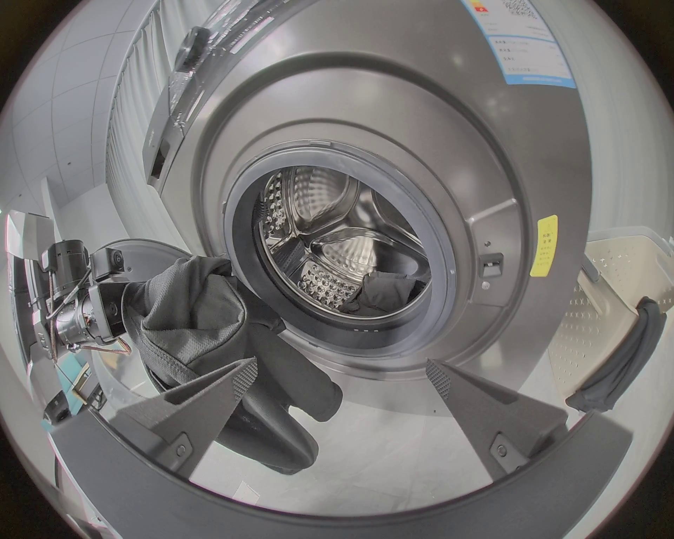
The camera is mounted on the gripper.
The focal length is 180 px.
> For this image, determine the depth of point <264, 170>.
around 6 inches
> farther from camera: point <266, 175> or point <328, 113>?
point <266, 175>
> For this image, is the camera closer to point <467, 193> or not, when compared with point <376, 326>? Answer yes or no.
yes
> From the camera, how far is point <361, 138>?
around 5 inches
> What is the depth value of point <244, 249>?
around 11 inches
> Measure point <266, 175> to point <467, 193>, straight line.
around 7 inches
